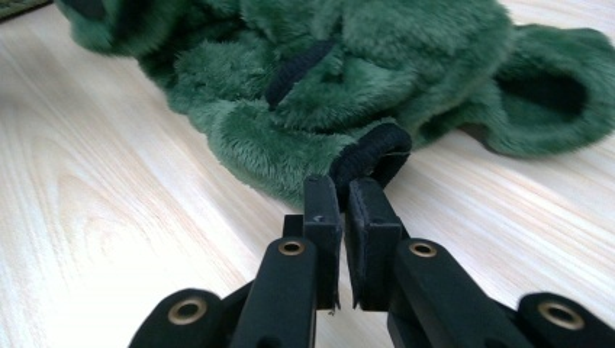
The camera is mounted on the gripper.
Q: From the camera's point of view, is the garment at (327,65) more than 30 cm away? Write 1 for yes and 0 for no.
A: 0
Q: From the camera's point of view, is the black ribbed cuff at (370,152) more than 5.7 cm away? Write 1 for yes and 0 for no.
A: 1
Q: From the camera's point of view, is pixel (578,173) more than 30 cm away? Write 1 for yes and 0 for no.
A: 0
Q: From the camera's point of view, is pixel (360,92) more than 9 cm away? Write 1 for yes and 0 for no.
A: 1
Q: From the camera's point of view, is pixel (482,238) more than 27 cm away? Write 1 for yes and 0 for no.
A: 0
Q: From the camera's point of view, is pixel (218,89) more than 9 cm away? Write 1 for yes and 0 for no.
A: 1
